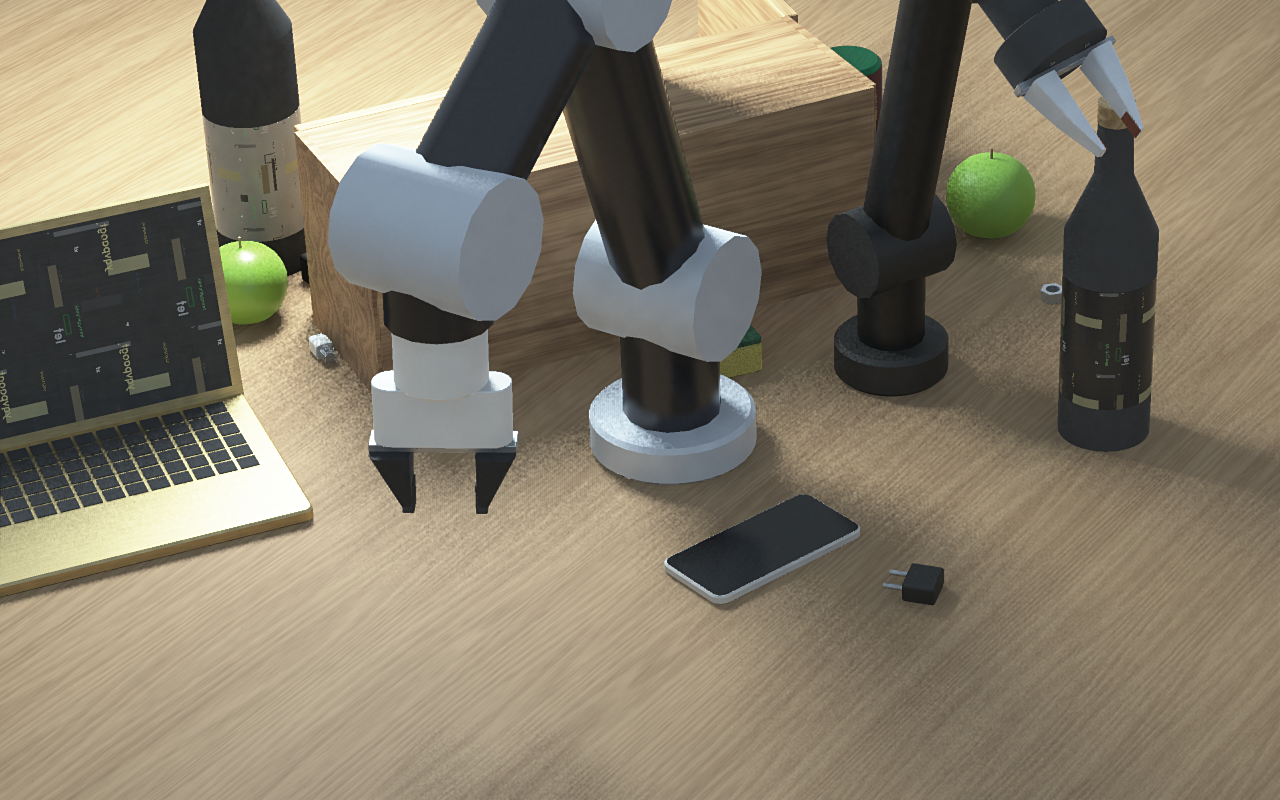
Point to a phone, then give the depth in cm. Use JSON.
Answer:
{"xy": [761, 548], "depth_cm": 262.7}

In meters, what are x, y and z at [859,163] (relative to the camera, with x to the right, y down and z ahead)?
(0.194, -0.209, 2.950)

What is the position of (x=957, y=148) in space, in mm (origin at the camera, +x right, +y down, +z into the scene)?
(307, -243, 3226)

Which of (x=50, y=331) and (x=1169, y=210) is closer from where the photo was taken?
(x=50, y=331)

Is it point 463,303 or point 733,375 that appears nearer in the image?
point 463,303

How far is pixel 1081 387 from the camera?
2724mm

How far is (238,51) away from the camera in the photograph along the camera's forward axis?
293.1cm

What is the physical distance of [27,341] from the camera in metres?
2.773

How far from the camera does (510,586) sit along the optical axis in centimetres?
260.9

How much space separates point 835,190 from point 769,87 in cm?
11.0

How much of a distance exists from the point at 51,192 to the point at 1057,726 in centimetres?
125.3

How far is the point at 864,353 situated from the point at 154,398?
603 mm

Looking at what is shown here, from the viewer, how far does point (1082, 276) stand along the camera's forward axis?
2.673 meters

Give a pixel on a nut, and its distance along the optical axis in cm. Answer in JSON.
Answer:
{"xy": [1051, 293], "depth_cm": 295.5}

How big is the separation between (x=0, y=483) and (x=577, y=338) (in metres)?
0.513

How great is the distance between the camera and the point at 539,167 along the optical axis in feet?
9.218

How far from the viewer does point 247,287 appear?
9.633ft

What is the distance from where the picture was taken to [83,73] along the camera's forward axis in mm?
3444

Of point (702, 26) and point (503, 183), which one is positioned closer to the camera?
point (503, 183)
